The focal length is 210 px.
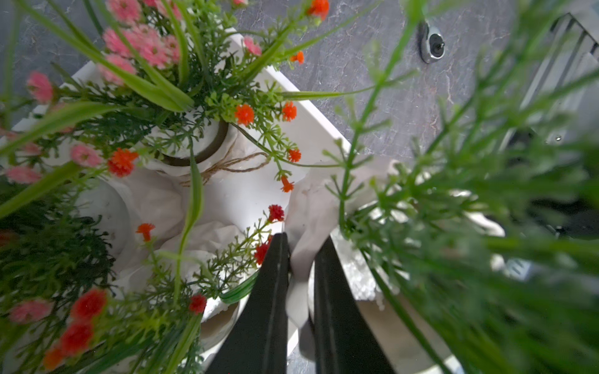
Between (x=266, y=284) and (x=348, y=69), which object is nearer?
(x=266, y=284)

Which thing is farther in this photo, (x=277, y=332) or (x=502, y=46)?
(x=502, y=46)

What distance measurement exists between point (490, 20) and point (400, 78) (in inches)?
6.85

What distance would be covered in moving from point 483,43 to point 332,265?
0.396m

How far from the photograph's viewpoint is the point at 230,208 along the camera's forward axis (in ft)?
0.794

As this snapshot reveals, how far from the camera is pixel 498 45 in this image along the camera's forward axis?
304mm

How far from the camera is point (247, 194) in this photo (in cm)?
25.0

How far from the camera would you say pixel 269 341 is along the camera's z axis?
0.053m

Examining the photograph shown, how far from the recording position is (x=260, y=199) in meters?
0.252

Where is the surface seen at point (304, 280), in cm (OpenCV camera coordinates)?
(0.2, 3.9, 8.8)

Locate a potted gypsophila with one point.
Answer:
[311, 200]

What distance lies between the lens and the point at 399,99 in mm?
273

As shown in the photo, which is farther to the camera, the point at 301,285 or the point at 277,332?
the point at 301,285

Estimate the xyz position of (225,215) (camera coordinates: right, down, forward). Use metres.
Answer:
(-0.084, 0.035, 0.239)

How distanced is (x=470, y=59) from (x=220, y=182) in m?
0.374

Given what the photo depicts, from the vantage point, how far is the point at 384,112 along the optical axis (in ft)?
0.875

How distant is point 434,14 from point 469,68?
0.085 metres

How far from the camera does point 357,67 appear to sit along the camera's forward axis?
277mm
